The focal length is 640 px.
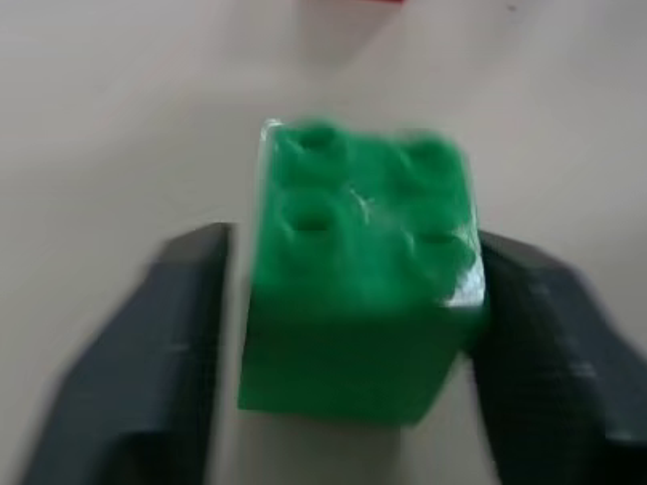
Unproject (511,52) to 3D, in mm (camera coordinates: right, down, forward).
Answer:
(50, -51, 168)

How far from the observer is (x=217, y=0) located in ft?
0.56

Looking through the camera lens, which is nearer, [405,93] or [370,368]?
[370,368]

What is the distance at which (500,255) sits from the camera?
0.09 m

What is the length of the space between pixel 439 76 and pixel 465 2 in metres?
0.03

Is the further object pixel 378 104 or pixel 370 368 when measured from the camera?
pixel 378 104

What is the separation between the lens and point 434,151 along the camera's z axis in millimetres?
98

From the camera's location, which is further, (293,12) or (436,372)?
(293,12)

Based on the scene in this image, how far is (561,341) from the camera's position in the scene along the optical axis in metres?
0.07

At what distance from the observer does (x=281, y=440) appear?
101 millimetres

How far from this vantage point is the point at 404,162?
0.10 m

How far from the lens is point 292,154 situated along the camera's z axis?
0.10 metres

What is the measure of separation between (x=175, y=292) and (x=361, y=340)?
2.7 cm

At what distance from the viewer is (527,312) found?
3.10 inches

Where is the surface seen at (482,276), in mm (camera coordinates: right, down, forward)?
(22, 5, 88)

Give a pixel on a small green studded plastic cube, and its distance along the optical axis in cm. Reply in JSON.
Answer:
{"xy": [359, 274], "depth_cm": 8.6}

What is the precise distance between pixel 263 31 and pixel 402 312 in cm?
10.8

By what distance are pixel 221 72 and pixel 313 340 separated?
0.09 meters
